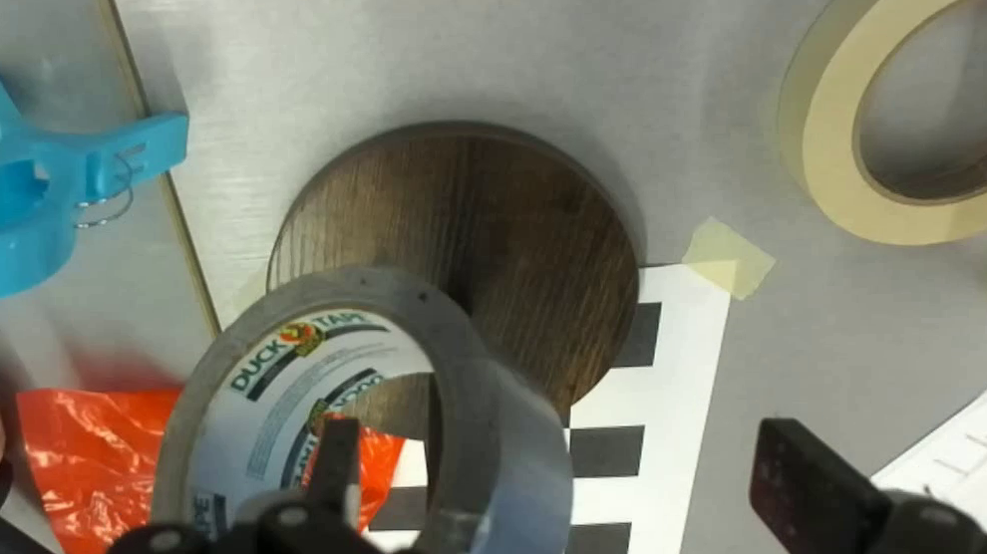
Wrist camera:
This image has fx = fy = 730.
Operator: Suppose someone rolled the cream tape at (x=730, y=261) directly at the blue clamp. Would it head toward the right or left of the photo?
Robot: left
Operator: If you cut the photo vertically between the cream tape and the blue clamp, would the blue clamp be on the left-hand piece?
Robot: yes
